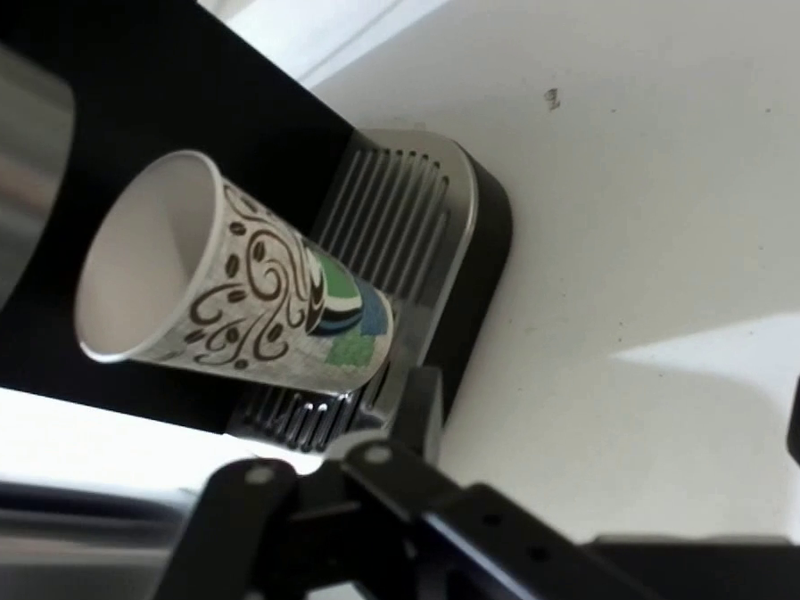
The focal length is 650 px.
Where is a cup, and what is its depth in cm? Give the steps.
Pixel: (273, 284)
Endpoints: (226, 377), (252, 197)
Size in the image = sqrt((252 - 226)**2 + (377 - 197)**2) = 182 px
Actual size ~ 7.4 cm
Depth = focal length * actual size / size in the image = 650 * 7.4 / 182 = 26.4 cm
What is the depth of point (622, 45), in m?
0.360
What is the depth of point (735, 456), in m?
0.259
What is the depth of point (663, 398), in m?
0.282
